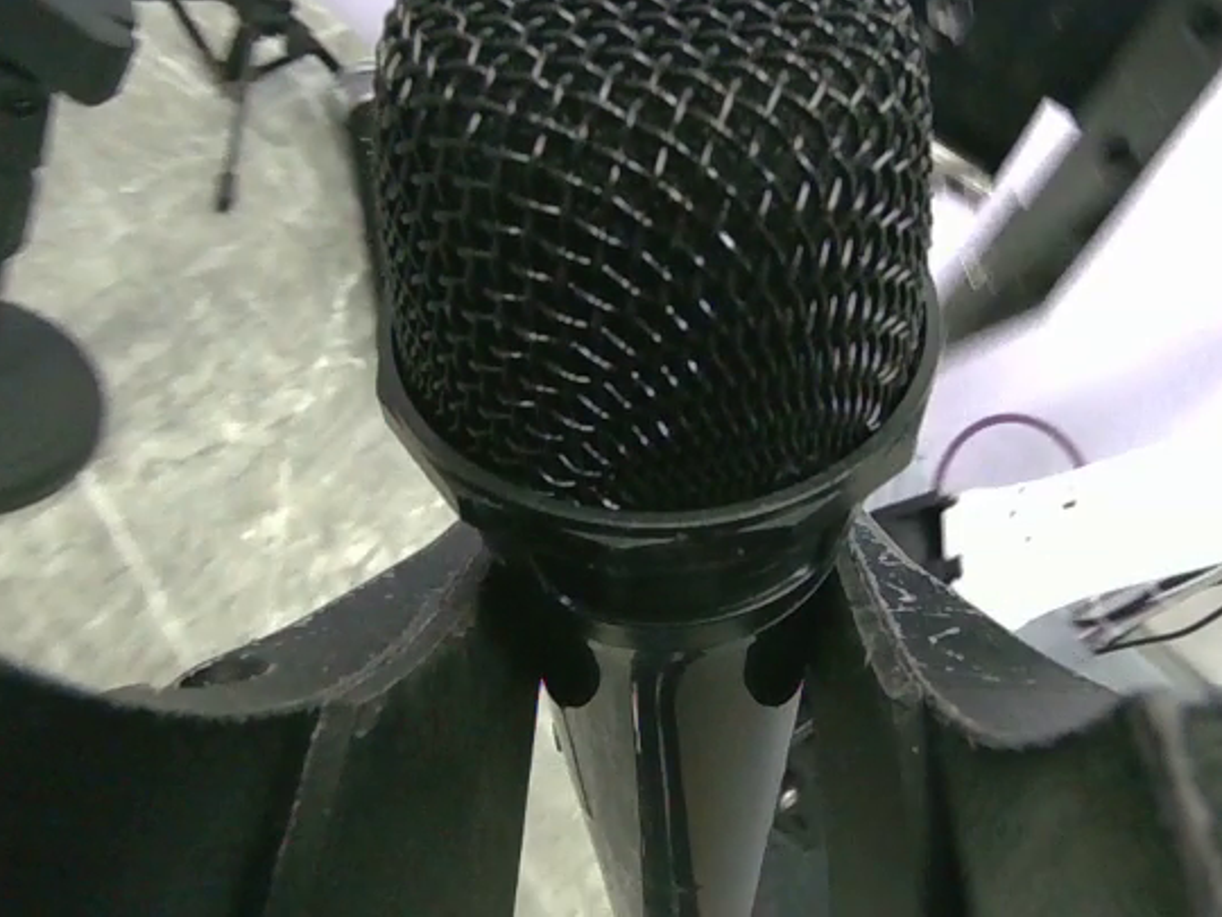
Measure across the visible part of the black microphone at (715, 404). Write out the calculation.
True size ≈ 4.9 cm
Opposite edges: (386, 411), (924, 400)
Size in pixels = √((924 − 386)² + (411 − 400)²) = 538 px
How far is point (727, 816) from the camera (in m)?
0.135
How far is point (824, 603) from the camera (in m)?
0.106
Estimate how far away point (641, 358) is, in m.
0.074
